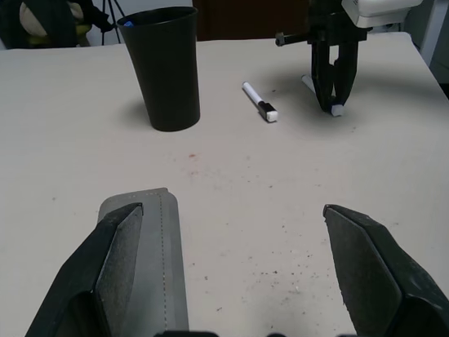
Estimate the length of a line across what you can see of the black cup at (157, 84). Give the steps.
Real size: about 13.1 cm
Endpoints: (156, 9), (159, 129)
Size in pixels = sqrt((159 - 156)^2 + (129 - 9)^2) = 120 px
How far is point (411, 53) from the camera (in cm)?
45.9
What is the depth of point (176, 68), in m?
0.316
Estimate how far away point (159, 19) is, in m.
0.345
